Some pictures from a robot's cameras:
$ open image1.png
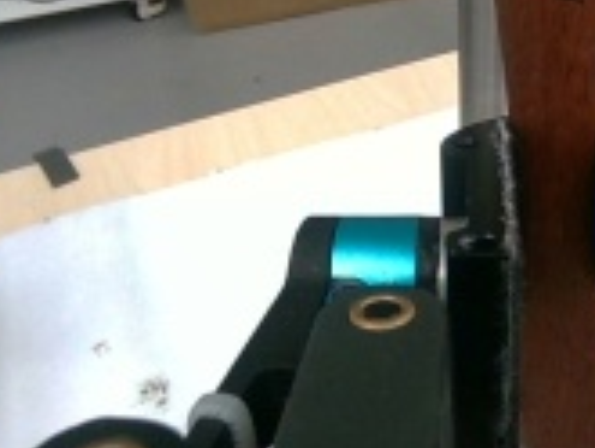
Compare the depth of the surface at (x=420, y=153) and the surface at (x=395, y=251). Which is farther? the surface at (x=420, y=153)
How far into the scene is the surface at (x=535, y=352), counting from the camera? 0.102m
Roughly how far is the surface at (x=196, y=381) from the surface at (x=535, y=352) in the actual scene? 0.406m
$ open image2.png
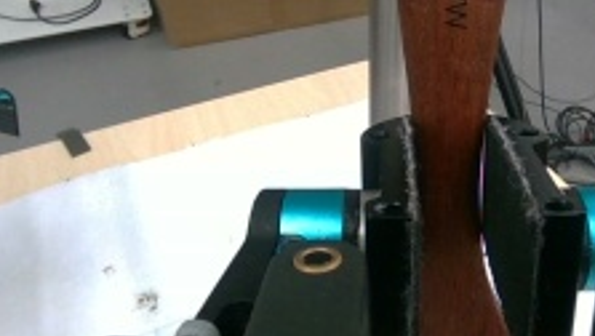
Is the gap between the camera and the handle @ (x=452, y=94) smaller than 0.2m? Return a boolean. true
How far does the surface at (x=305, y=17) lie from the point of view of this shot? 2.201m
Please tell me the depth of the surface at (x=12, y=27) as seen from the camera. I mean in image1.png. 2.229m
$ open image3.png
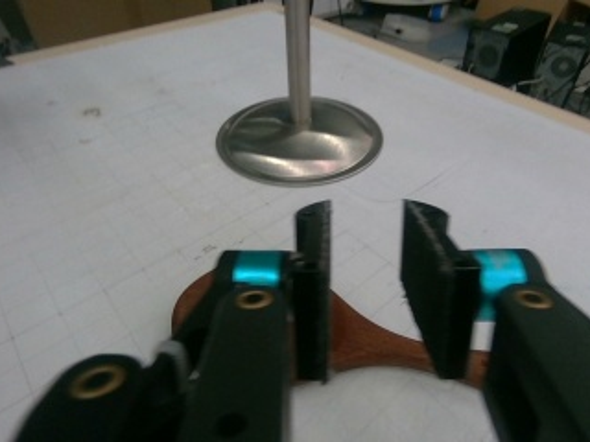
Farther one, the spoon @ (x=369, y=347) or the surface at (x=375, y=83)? the surface at (x=375, y=83)
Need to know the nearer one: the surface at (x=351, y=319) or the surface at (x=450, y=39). the surface at (x=351, y=319)
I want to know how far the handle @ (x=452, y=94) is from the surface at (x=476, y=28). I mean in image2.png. 0.011m
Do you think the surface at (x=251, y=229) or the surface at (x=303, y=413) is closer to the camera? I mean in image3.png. the surface at (x=303, y=413)
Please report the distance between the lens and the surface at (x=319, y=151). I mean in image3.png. 0.334m
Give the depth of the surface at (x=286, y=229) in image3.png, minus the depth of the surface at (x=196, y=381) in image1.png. -0.216m
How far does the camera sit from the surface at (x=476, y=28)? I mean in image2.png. 0.084m
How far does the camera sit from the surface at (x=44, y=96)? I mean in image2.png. 1.952m
